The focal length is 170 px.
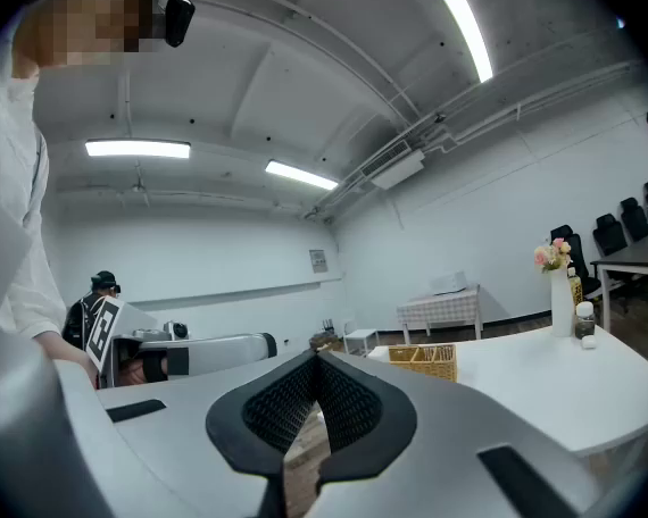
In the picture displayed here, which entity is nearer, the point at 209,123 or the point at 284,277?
the point at 209,123

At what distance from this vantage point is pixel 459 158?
2.288 m

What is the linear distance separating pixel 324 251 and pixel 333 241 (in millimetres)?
474

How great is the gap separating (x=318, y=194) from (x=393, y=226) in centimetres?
175.3

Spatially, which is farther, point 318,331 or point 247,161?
point 318,331

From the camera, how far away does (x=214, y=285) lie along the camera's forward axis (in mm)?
2461

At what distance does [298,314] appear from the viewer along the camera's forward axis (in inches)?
129.84

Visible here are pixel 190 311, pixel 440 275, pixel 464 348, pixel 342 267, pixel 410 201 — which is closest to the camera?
pixel 464 348

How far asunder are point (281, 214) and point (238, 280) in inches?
67.79

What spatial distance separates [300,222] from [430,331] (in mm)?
3466

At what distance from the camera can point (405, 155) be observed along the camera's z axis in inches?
94.24

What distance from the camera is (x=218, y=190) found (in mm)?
2532

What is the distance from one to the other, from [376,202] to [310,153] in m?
1.719

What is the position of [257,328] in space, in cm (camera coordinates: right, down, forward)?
(-115.0, 121.2, 273.0)

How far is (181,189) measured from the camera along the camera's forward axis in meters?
2.141

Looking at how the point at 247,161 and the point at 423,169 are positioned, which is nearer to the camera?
the point at 247,161

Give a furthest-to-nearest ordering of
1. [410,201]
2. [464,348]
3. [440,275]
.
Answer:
[410,201] → [440,275] → [464,348]

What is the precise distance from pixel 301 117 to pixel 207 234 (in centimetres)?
236.4

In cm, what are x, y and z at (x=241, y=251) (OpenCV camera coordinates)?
(-147.6, -14.0, 290.0)

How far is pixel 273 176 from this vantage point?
9.366ft

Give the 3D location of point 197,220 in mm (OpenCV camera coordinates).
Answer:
(-2169, -675, 2520)

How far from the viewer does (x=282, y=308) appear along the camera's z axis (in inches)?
123.18

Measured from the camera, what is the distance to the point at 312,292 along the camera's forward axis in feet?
11.909
